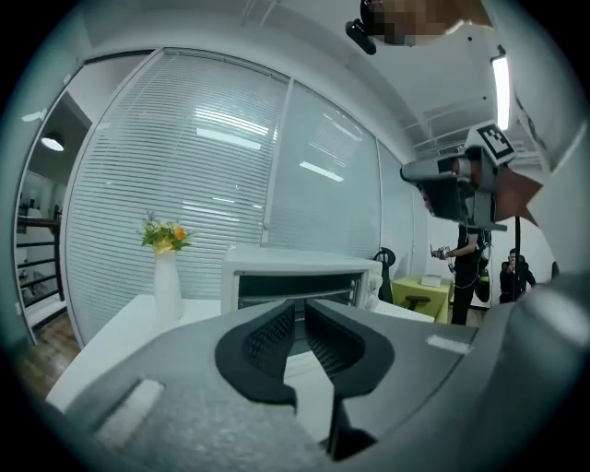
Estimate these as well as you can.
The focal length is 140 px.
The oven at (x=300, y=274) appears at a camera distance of 266 millimetres.
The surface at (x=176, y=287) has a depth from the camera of 352 millimetres.
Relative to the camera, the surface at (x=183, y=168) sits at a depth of 497 millimetres.
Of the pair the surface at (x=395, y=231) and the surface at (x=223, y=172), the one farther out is the surface at (x=395, y=231).
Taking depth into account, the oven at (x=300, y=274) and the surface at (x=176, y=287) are 415 millimetres apart.
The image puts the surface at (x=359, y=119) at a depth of 1119 millimetres.
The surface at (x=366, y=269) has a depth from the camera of 347 millimetres.
